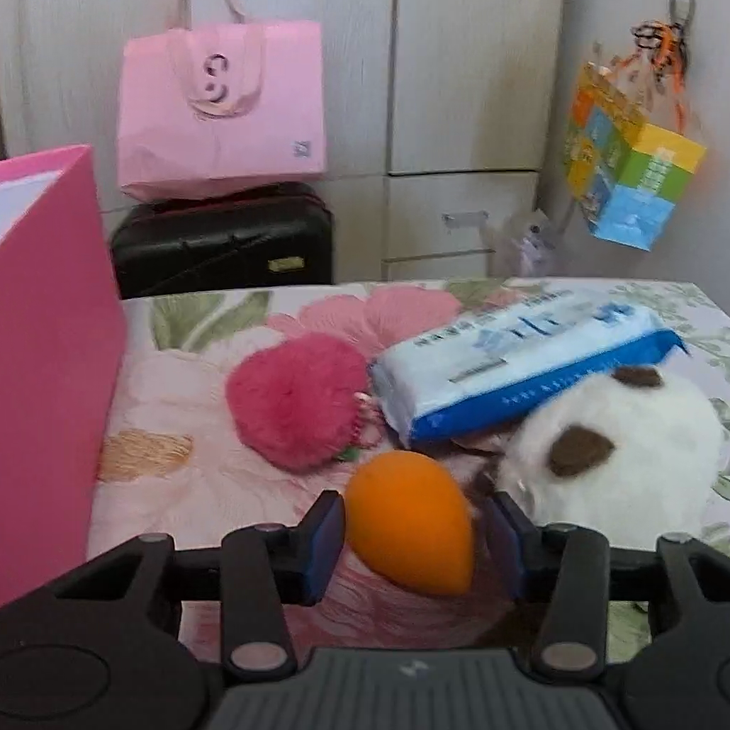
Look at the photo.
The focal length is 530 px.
**Question:** Horizontally speaking, is the pink fluffy ball between the orange teardrop sponge and the right edge of the image?
**Answer:** no

**Question:** Reading the picture like a line of English text, which of the orange teardrop sponge or the pink fluffy ball would you reach last?
**Answer:** the orange teardrop sponge

**Question:** If the robot kept only the left half of the image, would the blue-and-white tissue pack still be visible?
**Answer:** no

